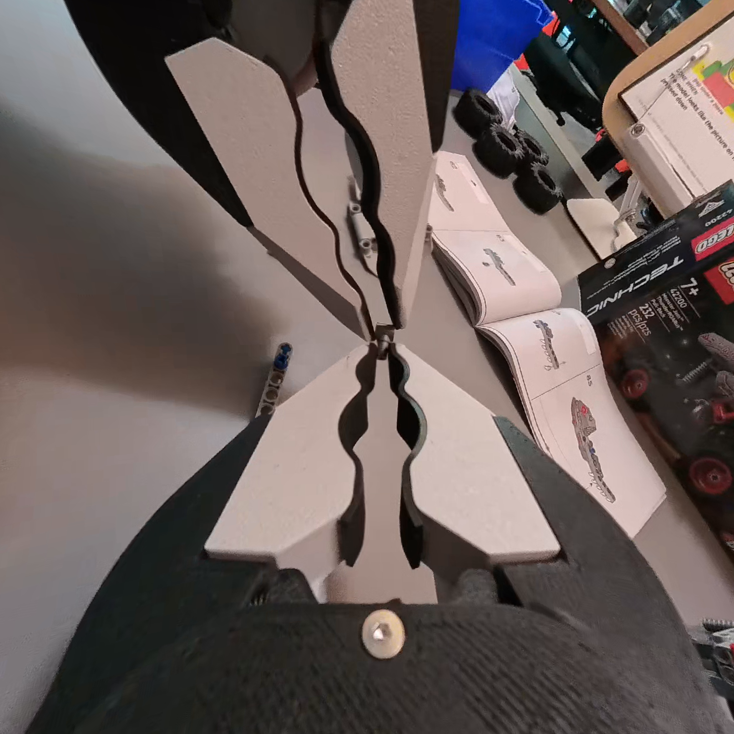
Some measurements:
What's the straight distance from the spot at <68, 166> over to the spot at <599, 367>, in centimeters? They're about 39.9 centimeters apart.
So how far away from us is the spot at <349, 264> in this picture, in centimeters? I'd estimate 25.5 centimeters.
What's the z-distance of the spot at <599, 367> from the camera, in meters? The depth is 0.326 meters.
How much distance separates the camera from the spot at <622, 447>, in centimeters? The depth is 30.7 centimeters.
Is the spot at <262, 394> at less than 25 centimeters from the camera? Yes.
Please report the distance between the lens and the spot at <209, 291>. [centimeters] Its depth is about 19.9 centimeters.
